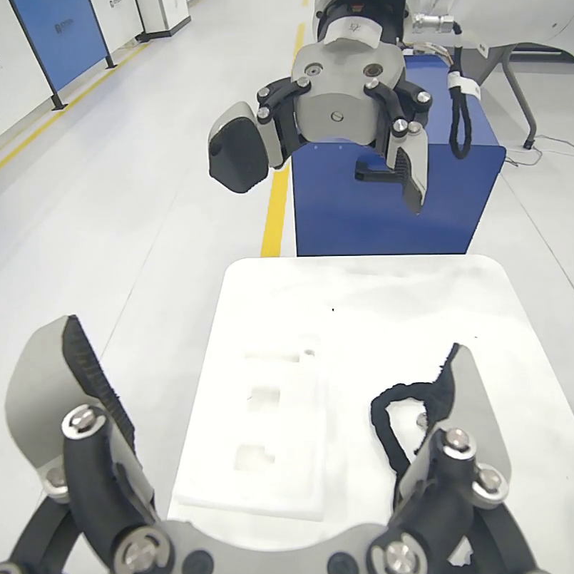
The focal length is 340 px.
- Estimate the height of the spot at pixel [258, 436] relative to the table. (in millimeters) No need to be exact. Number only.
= 29
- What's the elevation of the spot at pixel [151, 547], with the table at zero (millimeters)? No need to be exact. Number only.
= 441
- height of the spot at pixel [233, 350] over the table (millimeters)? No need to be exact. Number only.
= 32
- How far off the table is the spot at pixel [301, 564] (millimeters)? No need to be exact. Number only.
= 439
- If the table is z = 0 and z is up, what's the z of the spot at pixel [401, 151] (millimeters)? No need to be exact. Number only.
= 413
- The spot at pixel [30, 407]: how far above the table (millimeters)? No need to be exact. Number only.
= 441
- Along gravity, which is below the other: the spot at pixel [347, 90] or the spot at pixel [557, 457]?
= spot at pixel [557, 457]
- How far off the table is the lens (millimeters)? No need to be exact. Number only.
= 508
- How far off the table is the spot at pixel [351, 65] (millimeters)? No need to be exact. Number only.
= 450
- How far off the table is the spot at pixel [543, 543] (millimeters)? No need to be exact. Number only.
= 0
